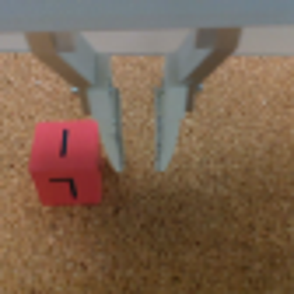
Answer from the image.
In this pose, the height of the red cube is 0.035 metres.
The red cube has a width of 0.036 metres.
